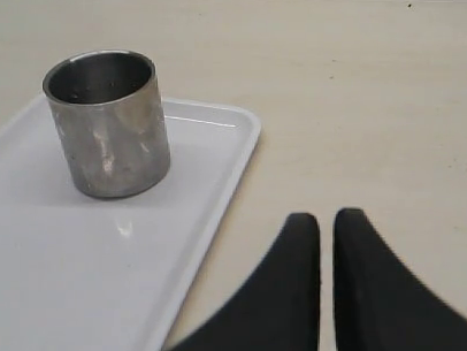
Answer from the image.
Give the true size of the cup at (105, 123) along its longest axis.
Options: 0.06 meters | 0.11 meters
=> 0.11 meters
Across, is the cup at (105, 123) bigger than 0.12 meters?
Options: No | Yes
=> No
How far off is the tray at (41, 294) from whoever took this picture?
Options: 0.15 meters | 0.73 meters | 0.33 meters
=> 0.33 meters
